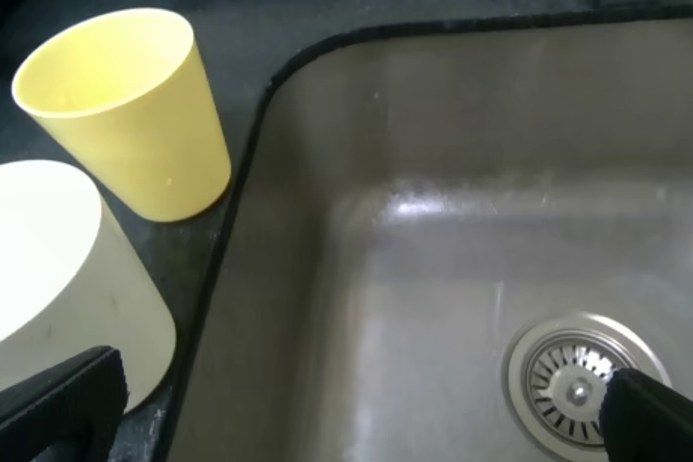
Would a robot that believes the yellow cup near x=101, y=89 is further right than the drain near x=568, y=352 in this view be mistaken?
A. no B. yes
B
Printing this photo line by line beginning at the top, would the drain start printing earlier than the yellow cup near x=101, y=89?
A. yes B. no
B
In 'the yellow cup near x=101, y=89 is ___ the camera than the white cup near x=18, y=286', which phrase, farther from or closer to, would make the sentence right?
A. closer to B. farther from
B
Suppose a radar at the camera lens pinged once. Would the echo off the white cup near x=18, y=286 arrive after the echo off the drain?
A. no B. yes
A
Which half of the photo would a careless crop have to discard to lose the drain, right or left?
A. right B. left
A
